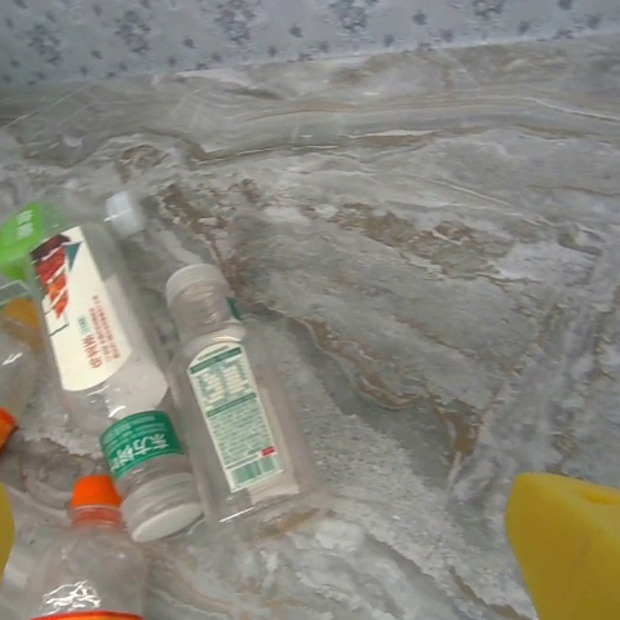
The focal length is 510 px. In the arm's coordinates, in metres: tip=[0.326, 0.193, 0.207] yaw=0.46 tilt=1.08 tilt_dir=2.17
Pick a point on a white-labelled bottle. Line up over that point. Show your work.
White-labelled bottle: pixel (253, 464)
Spot straight below the gripper: (358, 601)
Gap right in the picture ~ -0.036 m
Gap up in the picture ~ 0.052 m
Picture right, in the arm's axes = (cos(yaw), sin(yaw)) = (cos(0.46), sin(0.46)) = (0.896, 0.444)
Picture up, in the arm's axes = (-sin(yaw), cos(yaw)) = (-0.444, 0.896)
Move = gap right * picture right + gap up * picture up = -0.036 * (0.896, 0.444) + 0.052 * (-0.444, 0.896) = (-0.055, 0.031) m
New position = tip + move = (0.326, 0.193) + (-0.055, 0.031) = (0.271, 0.224) m
Length of the move = sqrt((-0.055)**2 + 0.031**2) = 0.063 m
Already lined up (within 0.02 m)? 0.063 >= 0.02, so no
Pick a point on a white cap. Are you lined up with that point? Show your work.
White cap: pixel (202, 271)
Spot straight below the gripper: (358, 601)
Gap right in the picture ~ -0.069 m
Gap up in the picture ~ 0.179 m
Picture right, in the arm's axes = (cos(yaw), sin(yaw)) = (cos(0.46), sin(0.46)) = (0.896, 0.444)
Picture up, in the arm's axes = (-sin(yaw), cos(yaw)) = (-0.444, 0.896)
Move = gap right * picture right + gap up * picture up = -0.069 * (0.896, 0.444) + 0.179 * (-0.444, 0.896) = (-0.141, 0.130) m
New position = tip + move = (0.326, 0.193) + (-0.141, 0.130) = (0.185, 0.323) m
Length of the move = sqrt((-0.141)**2 + 0.130**2) = 0.192 m
Lined up (within 0.02 m)? 0.192 >= 0.02, so no
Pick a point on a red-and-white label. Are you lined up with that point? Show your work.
Red-and-white label: pixel (89, 342)
Spot straight below the gripper: (358, 601)
Gap right in the picture ~ -0.127 m
Gap up in the picture ~ 0.127 m
Picture right, in the arm's axes = (cos(yaw), sin(yaw)) = (cos(0.46), sin(0.46)) = (0.896, 0.444)
Picture up, in the arm's axes = (-sin(yaw), cos(yaw)) = (-0.444, 0.896)
Move = gap right * picture right + gap up * picture up = -0.127 * (0.896, 0.444) + 0.127 * (-0.444, 0.896) = (-0.170, 0.057) m
New position = tip + move = (0.326, 0.193) + (-0.170, 0.057) = (0.156, 0.250) m
Length of the move = sqrt((-0.170)**2 + 0.057**2) = 0.179 m
Lined up (within 0.02 m)? 0.179 >= 0.02, so no
